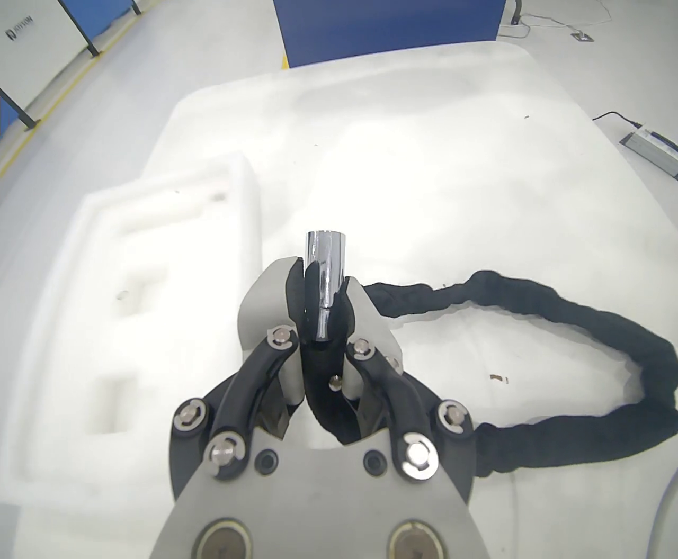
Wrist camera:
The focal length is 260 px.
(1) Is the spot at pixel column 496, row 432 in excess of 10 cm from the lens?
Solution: Yes.
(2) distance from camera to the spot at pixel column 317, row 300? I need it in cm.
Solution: 11.6 cm.
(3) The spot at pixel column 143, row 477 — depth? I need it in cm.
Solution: 14.7 cm.
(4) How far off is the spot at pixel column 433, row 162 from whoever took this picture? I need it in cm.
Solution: 28.0 cm.
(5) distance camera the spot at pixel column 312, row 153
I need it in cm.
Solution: 31.8 cm.
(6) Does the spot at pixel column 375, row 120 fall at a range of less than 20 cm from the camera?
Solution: No.
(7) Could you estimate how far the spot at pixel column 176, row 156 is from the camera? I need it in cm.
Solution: 36.3 cm.
